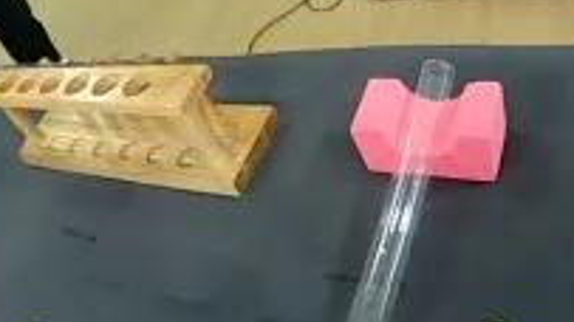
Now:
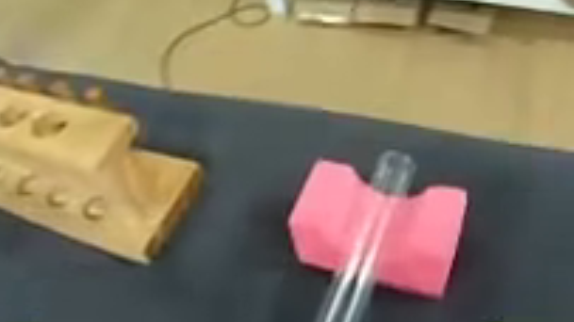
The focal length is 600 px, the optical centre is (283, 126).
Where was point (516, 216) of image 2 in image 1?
[557, 104]
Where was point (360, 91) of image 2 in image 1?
hidden
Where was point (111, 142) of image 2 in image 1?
[190, 88]
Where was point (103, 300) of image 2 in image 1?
[202, 234]
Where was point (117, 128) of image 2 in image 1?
[193, 76]
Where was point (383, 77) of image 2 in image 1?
[458, 38]
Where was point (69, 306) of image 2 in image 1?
[173, 244]
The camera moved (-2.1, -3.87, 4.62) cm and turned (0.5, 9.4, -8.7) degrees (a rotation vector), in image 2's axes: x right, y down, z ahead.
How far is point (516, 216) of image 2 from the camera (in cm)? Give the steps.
Match in image 1: (557, 104)
Lens distortion: too large to triangulate
Depth ≈ 31.5 cm
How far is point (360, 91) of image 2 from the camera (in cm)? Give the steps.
Match in image 1: hidden, so can't triangulate
Depth ≈ 152.1 cm
